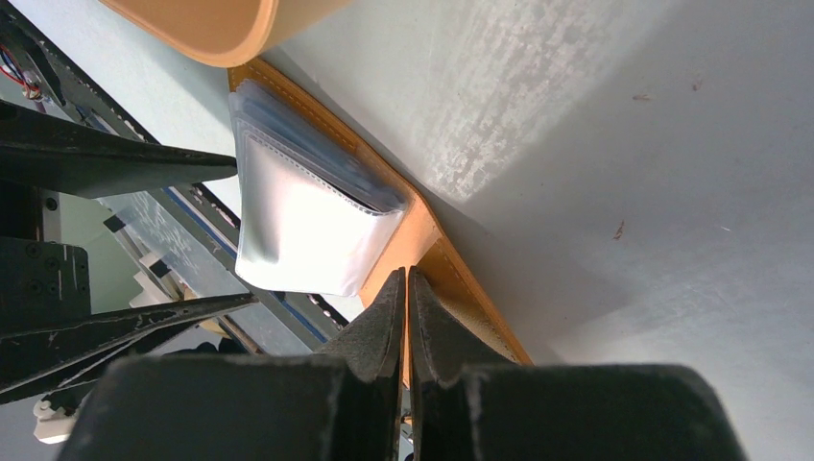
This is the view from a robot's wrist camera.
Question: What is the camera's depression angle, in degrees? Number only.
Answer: 31

